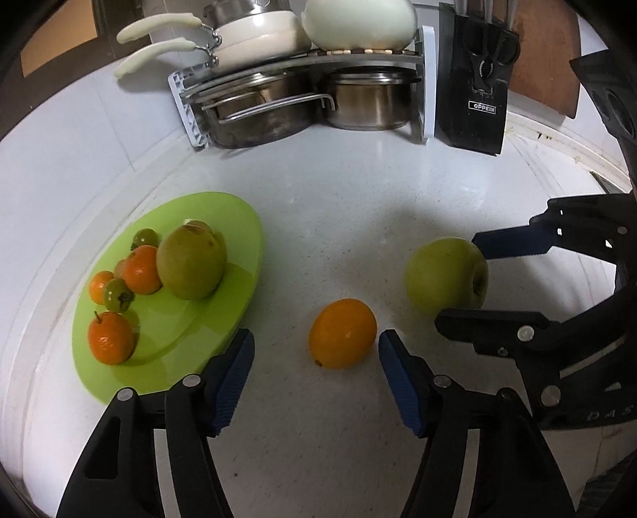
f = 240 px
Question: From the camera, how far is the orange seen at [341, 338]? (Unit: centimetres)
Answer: 11.1 cm

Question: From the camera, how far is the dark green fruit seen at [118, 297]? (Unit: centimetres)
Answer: 15.5 cm

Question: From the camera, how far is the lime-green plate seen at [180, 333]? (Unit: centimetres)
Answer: 14.8 cm

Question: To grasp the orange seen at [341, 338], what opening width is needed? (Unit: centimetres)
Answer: 3.3 cm

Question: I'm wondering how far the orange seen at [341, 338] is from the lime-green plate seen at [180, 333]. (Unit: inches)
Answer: 4.5 in

